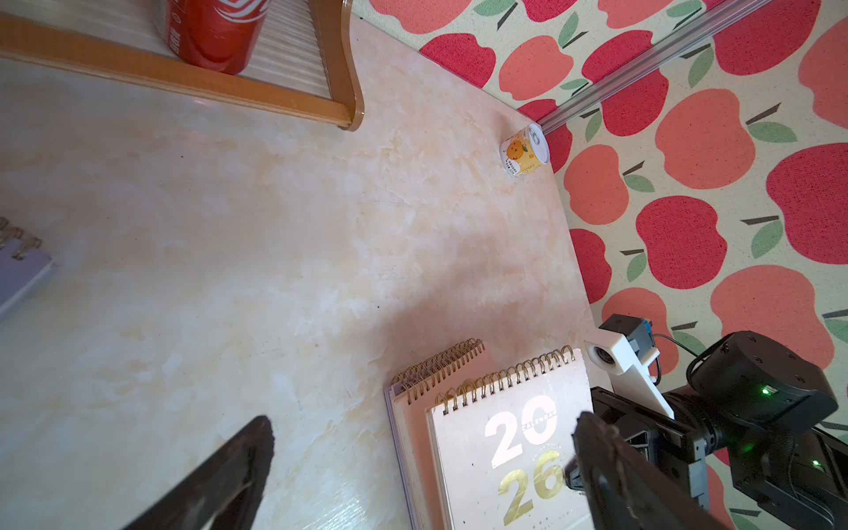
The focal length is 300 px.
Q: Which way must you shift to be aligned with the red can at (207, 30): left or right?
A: That's left.
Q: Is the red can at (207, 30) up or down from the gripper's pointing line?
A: Shift up.
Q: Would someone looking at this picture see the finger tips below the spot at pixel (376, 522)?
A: No.
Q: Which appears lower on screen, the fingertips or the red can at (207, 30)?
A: The fingertips are lower in the image.
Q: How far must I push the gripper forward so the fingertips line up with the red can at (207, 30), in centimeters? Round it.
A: It's 19 cm.
